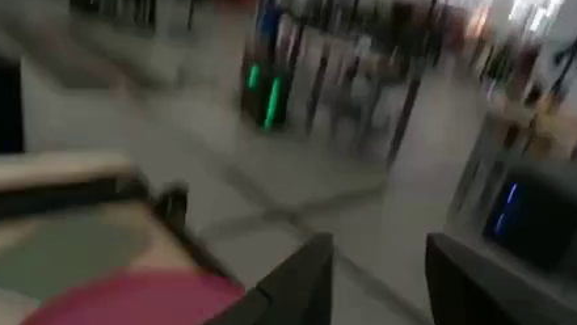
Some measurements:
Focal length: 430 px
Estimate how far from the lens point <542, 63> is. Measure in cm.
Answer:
roughly 353.5 cm
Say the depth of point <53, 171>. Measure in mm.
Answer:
roughly 724 mm
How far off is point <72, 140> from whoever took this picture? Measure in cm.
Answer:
roughly 284.7 cm
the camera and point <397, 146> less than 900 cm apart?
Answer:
yes
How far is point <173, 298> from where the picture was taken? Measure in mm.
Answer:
roughly 510 mm
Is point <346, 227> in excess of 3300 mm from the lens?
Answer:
no
